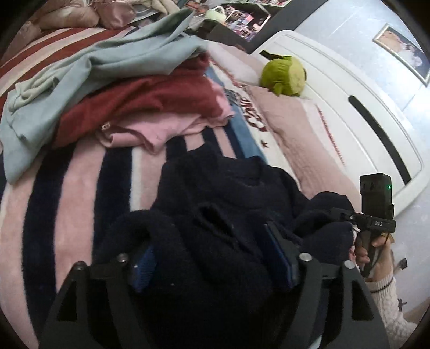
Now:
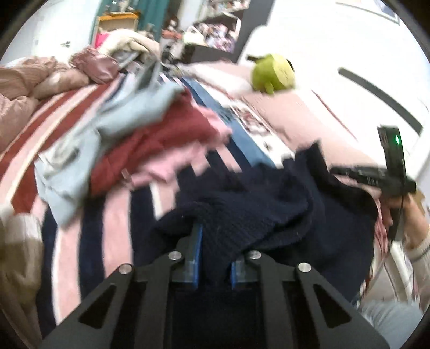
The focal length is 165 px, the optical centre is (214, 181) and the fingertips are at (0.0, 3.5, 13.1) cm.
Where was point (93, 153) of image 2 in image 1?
[73, 89]
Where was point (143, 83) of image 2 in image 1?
[162, 30]
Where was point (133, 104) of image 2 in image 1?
[144, 45]
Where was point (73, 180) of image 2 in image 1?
[37, 118]
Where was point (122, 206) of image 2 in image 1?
[92, 169]
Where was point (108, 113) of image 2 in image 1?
[109, 47]
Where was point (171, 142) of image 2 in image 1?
[171, 105]
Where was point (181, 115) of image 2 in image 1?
[191, 79]
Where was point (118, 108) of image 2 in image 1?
[124, 45]
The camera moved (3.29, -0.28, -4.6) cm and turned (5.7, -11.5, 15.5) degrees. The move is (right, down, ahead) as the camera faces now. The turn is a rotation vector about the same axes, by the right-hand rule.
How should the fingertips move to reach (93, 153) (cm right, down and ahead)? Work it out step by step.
Same point in image 1: (73, 89)
Lens distortion: too large to triangulate
Depth ≈ 15.7 cm
Right of the camera ≈ -14.7 cm
Down from the camera ≈ -3.3 cm
Offset = (right, down, depth) − fingertips = (-14.7, -3.3, 15.7) − (0.0, 3.5, 13.1) = (-14.7, -6.8, 2.6) cm
Would closing now pinch that exact spot? no
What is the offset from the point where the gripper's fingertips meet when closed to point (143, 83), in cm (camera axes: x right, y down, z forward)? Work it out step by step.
Same point in image 1: (162, 30)
Lens distortion: too large to triangulate
Depth ≈ 21.7 cm
Right of the camera ≈ -11.7 cm
Down from the camera ≈ -16.0 cm
Offset = (right, down, depth) − fingertips = (-11.7, -16.0, 21.7) − (0.0, 3.5, 13.1) = (-11.7, -19.5, 8.6) cm
Would closing now pinch that exact spot? no
